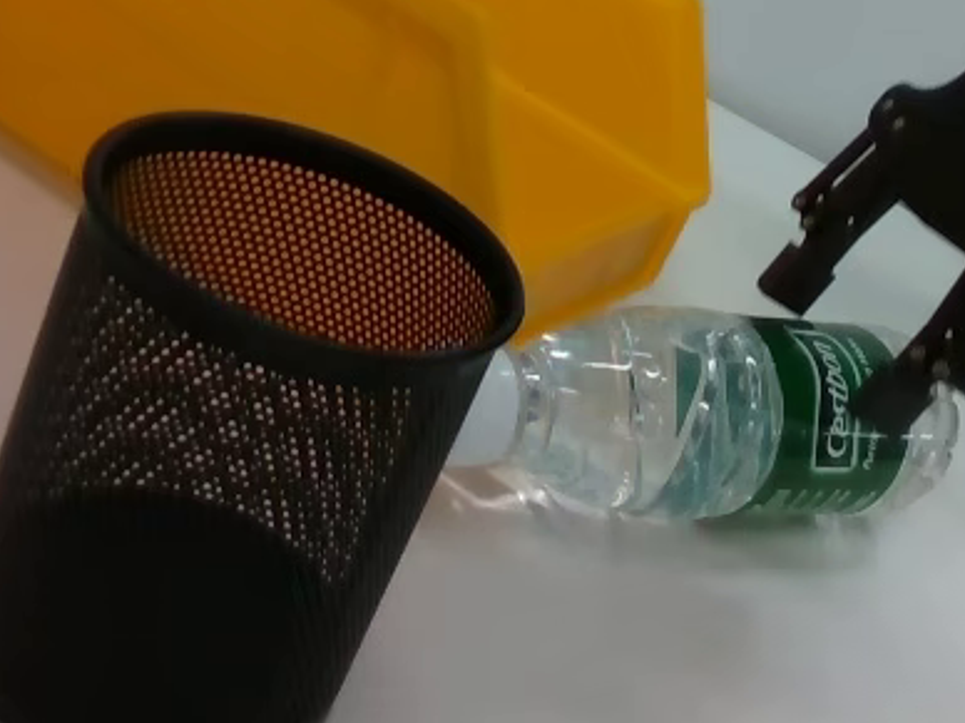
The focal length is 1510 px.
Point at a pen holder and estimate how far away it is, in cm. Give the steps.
Position in the image: (212, 488)
Opposite edges: (18, 397), (418, 519)
Size in pixels = √((418 − 18)² + (519 − 397)²) = 418 px
Physical size ≈ 7.6 cm
Distance = focal length × physical size / size in pixels = 1510 × 7.6 / 418 = 27.5 cm
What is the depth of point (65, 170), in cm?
47.0
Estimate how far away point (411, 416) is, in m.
0.27
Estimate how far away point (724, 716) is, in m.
0.38
